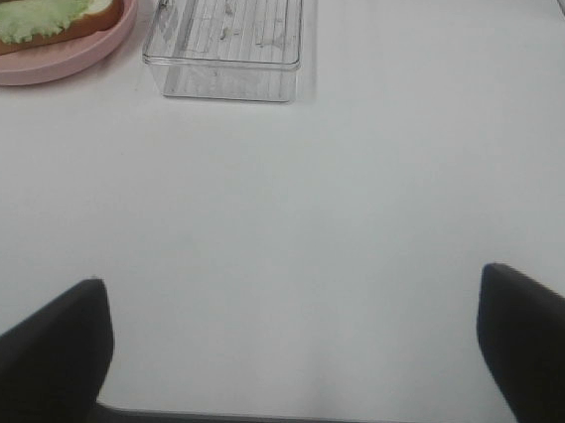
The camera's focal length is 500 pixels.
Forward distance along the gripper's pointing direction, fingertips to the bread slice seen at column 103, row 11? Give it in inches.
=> In the gripper's forward direction, the gap from the tips to the bread slice seen at column 103, row 11 measures 16.2 inches.
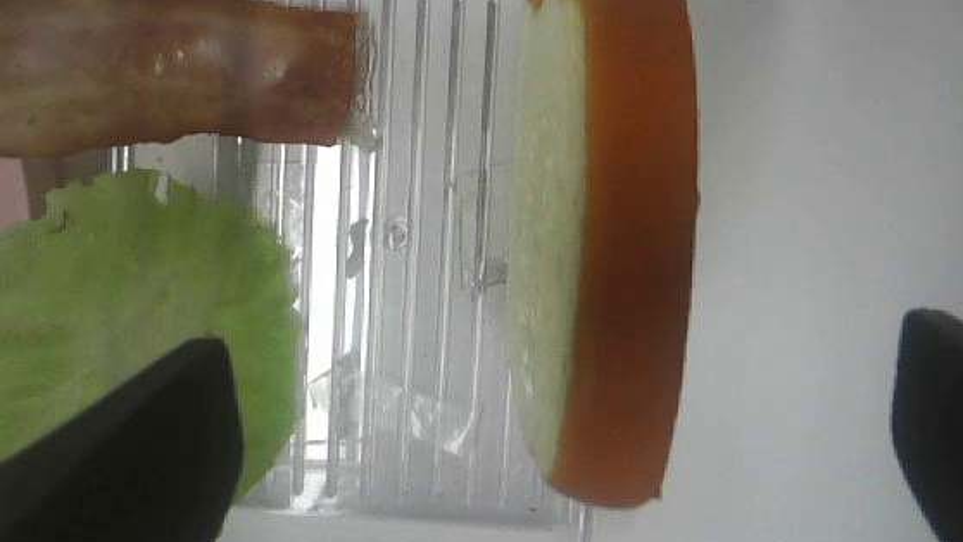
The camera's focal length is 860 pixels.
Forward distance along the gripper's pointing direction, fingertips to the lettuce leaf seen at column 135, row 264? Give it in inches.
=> In the gripper's forward direction, the gap from the tips to the lettuce leaf seen at column 135, row 264 measures 4.2 inches.
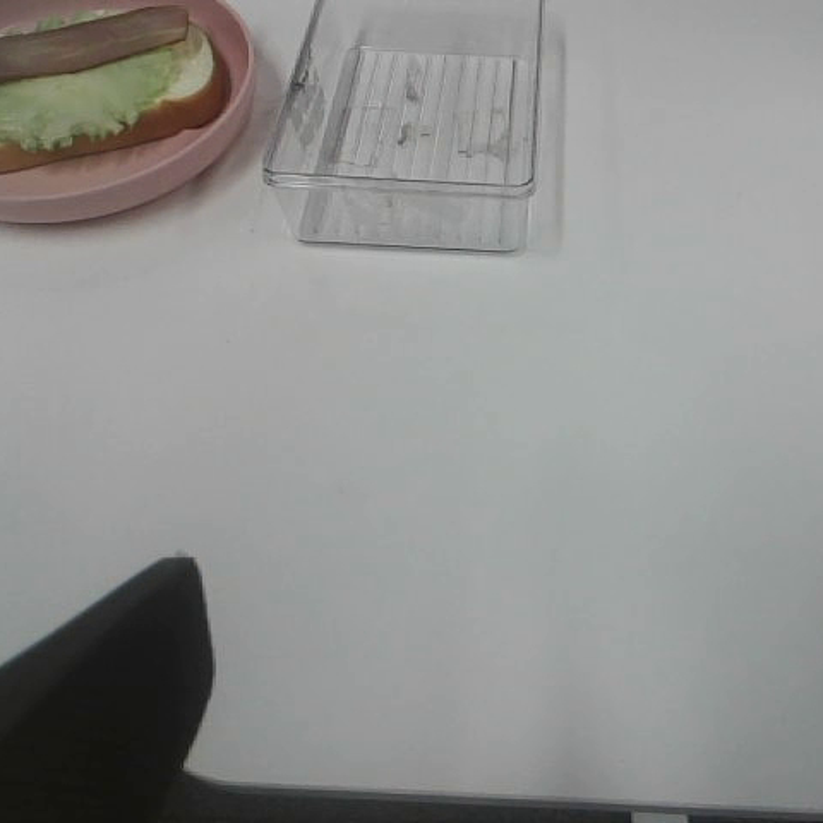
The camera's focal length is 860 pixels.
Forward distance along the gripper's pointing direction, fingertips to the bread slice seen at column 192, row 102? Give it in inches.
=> In the gripper's forward direction, the gap from the tips to the bread slice seen at column 192, row 102 measures 16.2 inches.
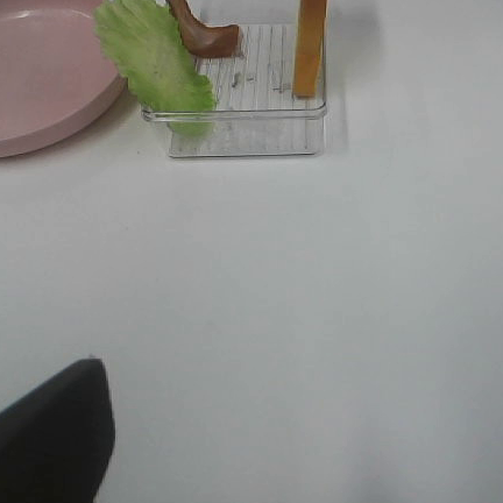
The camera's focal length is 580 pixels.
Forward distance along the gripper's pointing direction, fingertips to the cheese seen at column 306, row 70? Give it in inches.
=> In the gripper's forward direction, the gap from the tips to the cheese seen at column 306, row 70 measures 14.8 inches.
